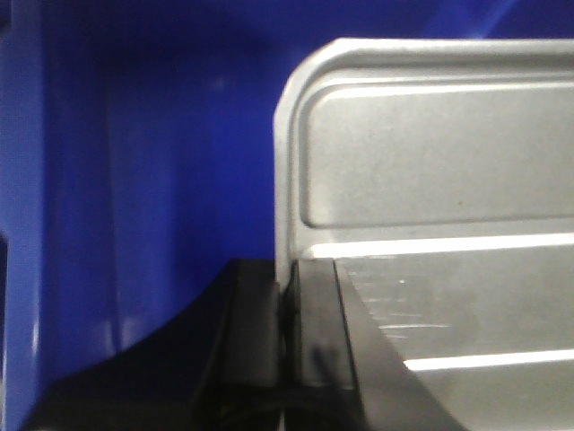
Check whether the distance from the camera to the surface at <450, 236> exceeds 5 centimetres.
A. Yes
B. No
A
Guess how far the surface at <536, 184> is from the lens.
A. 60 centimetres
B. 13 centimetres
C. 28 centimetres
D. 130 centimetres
B
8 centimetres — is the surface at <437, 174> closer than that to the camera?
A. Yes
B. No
B
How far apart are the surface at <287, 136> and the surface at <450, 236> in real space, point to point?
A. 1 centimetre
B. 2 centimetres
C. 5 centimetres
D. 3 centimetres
C
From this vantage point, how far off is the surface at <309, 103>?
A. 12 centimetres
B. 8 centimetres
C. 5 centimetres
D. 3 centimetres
A
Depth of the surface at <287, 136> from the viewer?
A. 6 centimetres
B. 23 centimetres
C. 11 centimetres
C
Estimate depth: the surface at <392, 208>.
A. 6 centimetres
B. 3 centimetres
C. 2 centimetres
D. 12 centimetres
D
